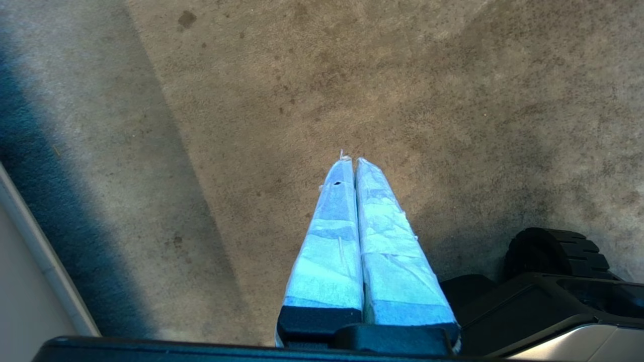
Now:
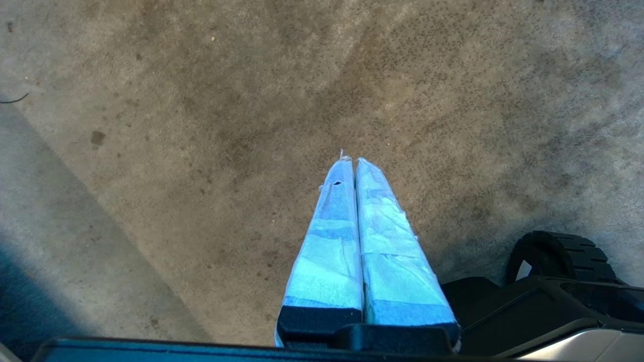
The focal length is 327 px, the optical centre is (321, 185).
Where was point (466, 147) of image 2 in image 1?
[555, 139]
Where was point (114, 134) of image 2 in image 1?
[207, 21]
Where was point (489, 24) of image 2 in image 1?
[622, 21]
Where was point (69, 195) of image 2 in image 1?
[132, 74]
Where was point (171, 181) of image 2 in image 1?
[251, 90]
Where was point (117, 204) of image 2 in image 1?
[182, 99]
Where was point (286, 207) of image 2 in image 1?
[361, 152]
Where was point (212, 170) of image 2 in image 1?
[300, 91]
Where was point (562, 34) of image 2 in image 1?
out of view
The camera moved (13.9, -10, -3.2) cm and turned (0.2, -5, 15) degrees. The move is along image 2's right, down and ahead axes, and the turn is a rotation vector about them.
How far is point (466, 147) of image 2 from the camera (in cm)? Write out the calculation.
Same point in image 1: (555, 139)
Lens distortion: small
With the camera's turn undone = (555, 139) rotated by (-0.2, 5, -15) degrees = (579, 70)
Parallax in x = 579 - 466 = 113 px
Pixels from centre = 579 - 321 = 258 px
Depth = (focal length × move right - pixels from centre × move ahead) / parallax = (327 × 13.9 - 258 × (-3.2)) / 113 = (4545.3 - (-825.6)) / 113 = 5370.9 / 113 = 47.5 cm
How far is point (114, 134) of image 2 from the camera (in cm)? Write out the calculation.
Same point in image 1: (207, 21)
Lens distortion: small
With the camera's turn undone = (207, 21) rotated by (-0.2, 5, -15) degrees = (201, 58)
Parallax in x = 201 - 114 = 87 px
Pixels from centre = 201 - 321 = -120 px
Depth = (focal length × move right - pixels from centre × move ahead) / parallax = (327 × 13.9 - (-120) × (-3.2)) / 87 = (4545.3 - 384) / 87 = 4161.3 / 87 = 47.8 cm
